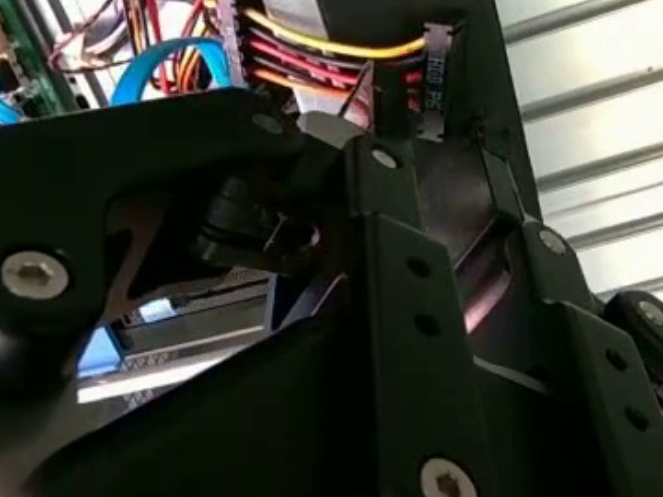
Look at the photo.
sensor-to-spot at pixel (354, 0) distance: 152 mm
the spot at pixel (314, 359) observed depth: 84 mm
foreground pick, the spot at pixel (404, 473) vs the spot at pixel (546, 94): the spot at pixel (404, 473)
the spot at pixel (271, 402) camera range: 76 mm
